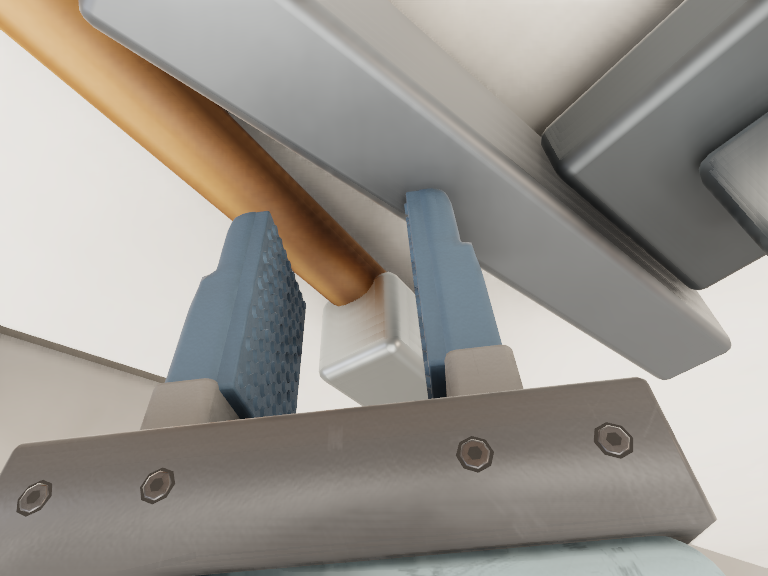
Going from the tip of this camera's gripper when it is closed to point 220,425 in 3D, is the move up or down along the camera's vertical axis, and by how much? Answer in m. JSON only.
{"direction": "down", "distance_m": 0.030}

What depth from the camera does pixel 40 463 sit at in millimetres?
68

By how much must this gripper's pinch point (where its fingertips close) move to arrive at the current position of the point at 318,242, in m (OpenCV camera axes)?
(-0.013, -0.006, 0.028)

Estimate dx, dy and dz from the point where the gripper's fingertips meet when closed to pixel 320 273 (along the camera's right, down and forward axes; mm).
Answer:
(-13, 4, 36)

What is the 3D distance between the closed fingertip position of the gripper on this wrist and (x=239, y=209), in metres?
0.041

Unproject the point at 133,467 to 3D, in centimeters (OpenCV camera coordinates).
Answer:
(-3.5, 2.5, 6.6)

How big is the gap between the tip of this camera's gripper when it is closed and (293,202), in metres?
0.034

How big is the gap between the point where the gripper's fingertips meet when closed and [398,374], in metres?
0.055

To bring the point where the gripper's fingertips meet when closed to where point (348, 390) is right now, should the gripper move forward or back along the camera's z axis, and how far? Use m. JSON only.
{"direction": "forward", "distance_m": 0.041}

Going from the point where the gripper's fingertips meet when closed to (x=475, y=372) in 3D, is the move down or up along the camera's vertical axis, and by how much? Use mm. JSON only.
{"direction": "down", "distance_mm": 23}

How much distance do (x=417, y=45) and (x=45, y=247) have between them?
6.85 inches

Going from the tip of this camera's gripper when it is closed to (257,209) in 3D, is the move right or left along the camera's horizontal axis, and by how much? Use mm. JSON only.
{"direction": "left", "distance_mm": 30}

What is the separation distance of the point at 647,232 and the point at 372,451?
0.132 m

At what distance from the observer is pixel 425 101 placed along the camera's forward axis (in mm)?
101

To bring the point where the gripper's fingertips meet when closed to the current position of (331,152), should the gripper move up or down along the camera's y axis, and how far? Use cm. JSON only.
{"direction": "up", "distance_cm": 2.2}

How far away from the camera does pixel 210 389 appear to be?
0.081 metres

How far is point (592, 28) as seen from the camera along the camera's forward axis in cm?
14.2

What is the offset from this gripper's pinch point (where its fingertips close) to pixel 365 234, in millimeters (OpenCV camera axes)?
(2, -13, 66)

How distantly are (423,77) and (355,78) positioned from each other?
0.019 meters

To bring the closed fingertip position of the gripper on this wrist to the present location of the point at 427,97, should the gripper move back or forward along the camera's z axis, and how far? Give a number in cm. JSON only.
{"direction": "back", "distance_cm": 2.9}
